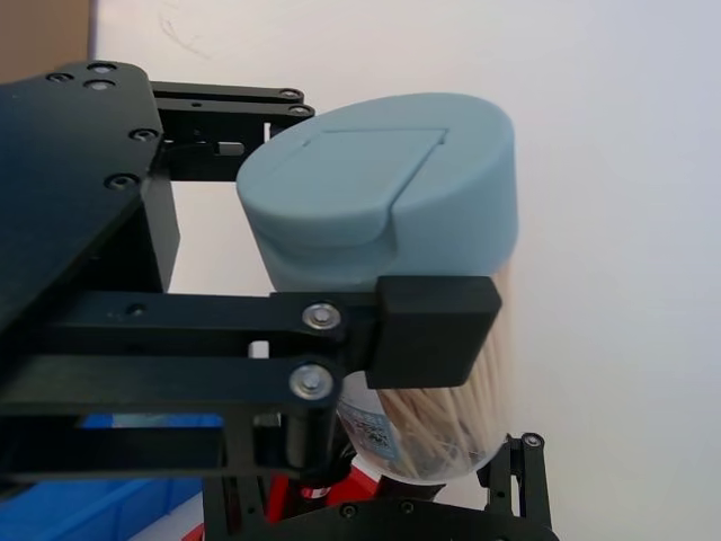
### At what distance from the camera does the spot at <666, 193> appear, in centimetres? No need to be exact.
32

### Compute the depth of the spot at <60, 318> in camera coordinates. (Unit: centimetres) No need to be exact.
6

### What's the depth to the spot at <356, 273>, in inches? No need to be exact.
3

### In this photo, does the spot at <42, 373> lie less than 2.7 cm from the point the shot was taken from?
No

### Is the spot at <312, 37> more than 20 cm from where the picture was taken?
Yes

